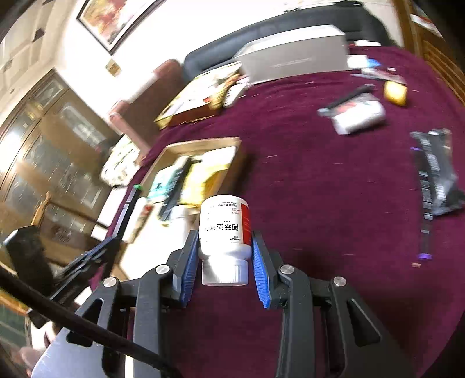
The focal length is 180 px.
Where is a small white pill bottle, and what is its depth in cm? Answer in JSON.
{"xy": [225, 233], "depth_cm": 10.1}
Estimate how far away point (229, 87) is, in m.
0.453
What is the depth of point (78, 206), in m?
2.244
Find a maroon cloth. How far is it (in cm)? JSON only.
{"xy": [336, 202], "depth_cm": 17.5}
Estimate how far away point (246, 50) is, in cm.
42.6
